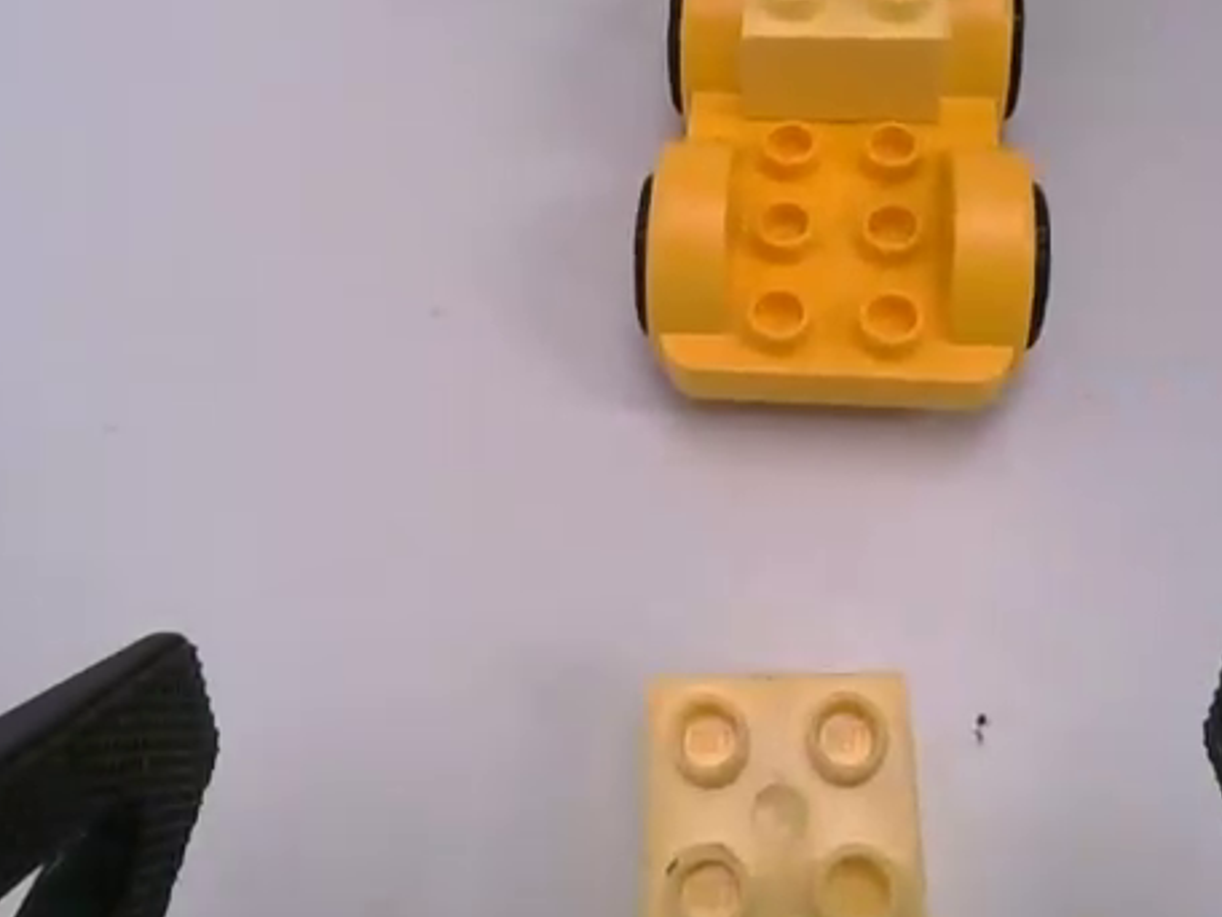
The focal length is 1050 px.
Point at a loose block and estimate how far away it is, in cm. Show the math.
Pixel: (783, 805)
Opposite edges: (644, 807), (917, 807)
Size in the image = 917 - 644 = 273 px
Actual size ≈ 3.1 cm
Distance from the camera = focal length · actual size / size in the image = 1050 · 3.1 / 273 = 11.9 cm
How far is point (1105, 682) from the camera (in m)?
0.144
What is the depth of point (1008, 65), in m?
0.172
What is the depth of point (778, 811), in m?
0.119
